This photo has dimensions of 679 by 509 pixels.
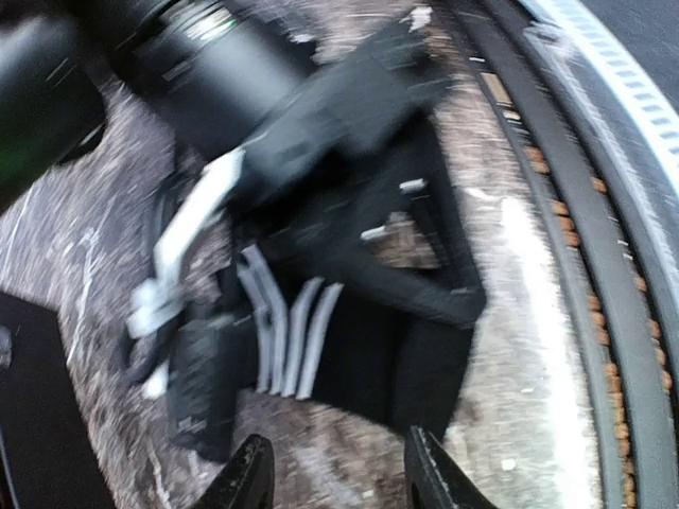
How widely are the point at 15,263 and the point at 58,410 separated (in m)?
0.276

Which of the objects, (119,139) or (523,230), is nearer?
(523,230)

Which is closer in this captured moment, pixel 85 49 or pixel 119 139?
pixel 85 49

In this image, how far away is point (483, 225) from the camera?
17.2cm

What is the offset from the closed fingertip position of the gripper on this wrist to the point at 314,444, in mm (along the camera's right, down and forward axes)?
(-10, 37, 67)

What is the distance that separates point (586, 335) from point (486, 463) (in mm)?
73

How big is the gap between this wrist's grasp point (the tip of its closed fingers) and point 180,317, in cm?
5.8

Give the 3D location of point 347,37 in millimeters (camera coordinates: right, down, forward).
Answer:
(14, -183, 268)

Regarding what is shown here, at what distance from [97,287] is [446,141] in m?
0.282

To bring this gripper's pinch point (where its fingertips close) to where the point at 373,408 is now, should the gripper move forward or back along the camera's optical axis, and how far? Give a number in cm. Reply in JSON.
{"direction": "forward", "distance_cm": 6.4}

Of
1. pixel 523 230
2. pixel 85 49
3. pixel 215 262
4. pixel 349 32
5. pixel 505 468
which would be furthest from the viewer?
pixel 349 32

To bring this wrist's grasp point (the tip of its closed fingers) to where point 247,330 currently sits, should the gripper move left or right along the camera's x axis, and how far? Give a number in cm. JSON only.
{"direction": "left", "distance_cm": 2.7}

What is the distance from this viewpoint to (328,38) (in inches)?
10.86

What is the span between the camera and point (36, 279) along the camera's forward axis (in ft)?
1.010

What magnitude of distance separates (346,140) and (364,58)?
0.074ft

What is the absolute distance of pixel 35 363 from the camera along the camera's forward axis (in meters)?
0.206

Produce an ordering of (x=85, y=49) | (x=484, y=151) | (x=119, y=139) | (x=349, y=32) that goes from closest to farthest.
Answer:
1. (x=85, y=49)
2. (x=484, y=151)
3. (x=349, y=32)
4. (x=119, y=139)

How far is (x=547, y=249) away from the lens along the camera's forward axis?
155mm

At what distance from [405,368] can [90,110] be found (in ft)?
0.515

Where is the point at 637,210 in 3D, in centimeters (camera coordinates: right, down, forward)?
(16.0, -2.4, 14.2)

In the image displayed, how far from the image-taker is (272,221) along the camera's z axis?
106mm

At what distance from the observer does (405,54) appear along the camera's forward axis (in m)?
0.083

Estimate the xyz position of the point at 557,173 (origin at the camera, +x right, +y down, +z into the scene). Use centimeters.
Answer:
(12.2, -4.5, 16.6)

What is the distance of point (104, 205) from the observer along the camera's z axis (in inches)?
11.69

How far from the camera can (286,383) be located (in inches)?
6.91

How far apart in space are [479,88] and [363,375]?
0.186 m

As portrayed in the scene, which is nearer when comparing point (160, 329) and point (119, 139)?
point (160, 329)
